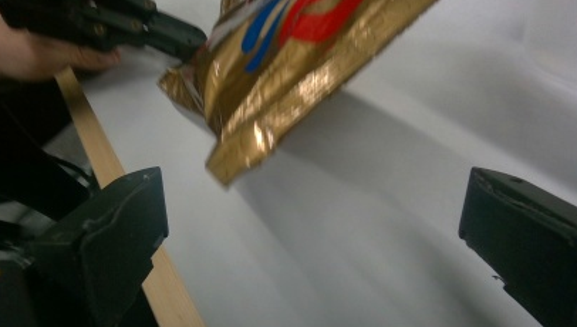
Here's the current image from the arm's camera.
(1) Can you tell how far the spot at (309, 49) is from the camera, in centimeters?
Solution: 10.2 centimeters.
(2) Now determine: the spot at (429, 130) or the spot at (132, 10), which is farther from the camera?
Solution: The spot at (132, 10).
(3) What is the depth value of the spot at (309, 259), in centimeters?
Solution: 14.1 centimeters.
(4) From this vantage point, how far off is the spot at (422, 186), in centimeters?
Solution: 13.6 centimeters.
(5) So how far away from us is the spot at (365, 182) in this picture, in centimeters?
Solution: 14.6 centimeters.
